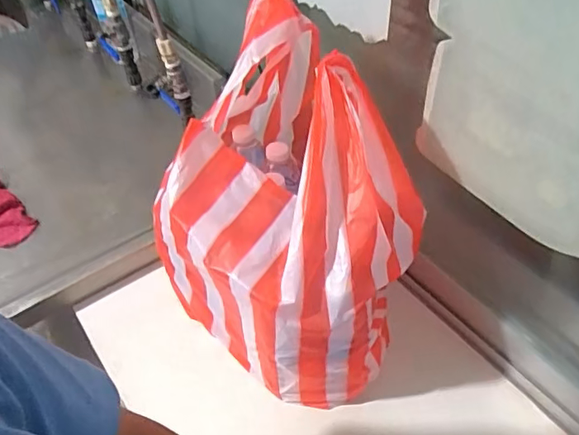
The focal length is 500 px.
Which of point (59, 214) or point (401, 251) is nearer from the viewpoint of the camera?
point (401, 251)

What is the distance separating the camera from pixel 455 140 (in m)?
0.59

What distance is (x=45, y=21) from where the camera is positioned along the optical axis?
1.48 metres

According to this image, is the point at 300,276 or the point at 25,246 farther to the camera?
the point at 25,246

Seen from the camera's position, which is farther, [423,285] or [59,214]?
[59,214]

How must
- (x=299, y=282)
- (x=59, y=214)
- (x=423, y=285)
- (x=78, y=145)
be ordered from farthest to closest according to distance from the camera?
(x=78, y=145)
(x=59, y=214)
(x=423, y=285)
(x=299, y=282)

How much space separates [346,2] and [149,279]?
696 millimetres

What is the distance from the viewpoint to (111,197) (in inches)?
36.05

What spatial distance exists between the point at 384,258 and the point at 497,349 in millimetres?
239

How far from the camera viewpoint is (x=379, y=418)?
0.63 m

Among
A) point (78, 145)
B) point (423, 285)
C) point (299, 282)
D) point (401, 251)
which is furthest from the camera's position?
point (78, 145)

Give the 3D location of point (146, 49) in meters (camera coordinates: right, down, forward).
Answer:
(-0.324, -0.380, 1.190)

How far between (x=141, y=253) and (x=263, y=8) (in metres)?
0.42

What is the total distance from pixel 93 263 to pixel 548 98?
66.3 centimetres

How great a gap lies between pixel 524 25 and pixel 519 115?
0.08 m

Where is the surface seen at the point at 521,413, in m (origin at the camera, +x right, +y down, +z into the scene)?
(0.290, 0.244, 0.603)

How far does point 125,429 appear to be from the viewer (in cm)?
41.3

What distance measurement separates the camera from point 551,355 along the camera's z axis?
61.2 centimetres

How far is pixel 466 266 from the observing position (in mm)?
859

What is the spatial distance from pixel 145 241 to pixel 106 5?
1.629 feet

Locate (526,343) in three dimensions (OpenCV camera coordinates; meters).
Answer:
(0.304, 0.162, 0.623)

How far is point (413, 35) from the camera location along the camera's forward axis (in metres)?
0.88

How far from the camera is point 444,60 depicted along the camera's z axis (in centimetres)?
55.3
